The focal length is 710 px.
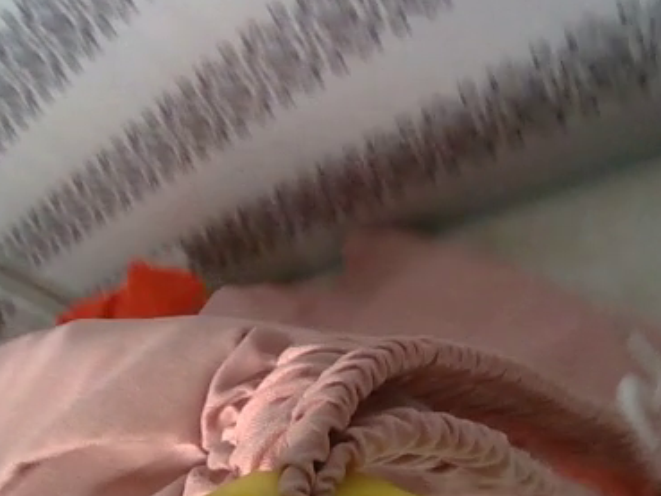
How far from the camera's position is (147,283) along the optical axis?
25.39 inches

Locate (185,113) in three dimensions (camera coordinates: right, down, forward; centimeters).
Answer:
(-12.3, -11.4, 59.3)

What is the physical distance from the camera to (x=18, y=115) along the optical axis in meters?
0.639

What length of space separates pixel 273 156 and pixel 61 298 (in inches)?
18.73

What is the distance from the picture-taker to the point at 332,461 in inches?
3.37

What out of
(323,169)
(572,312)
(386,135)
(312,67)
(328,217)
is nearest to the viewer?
(572,312)

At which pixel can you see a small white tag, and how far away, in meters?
[642, 393], 0.367 meters

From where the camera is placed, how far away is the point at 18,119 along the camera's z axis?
64.5 cm

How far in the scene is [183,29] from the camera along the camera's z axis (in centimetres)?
51.4

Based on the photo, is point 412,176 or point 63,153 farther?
point 63,153

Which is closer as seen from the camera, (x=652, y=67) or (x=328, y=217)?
(x=652, y=67)

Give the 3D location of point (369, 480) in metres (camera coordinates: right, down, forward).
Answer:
(0.005, 0.029, 0.088)

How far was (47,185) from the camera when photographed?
0.732m

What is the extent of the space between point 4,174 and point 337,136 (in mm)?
385

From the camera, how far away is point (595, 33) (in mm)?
448

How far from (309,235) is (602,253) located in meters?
0.309

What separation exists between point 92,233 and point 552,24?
559mm

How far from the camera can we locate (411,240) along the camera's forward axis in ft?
2.050
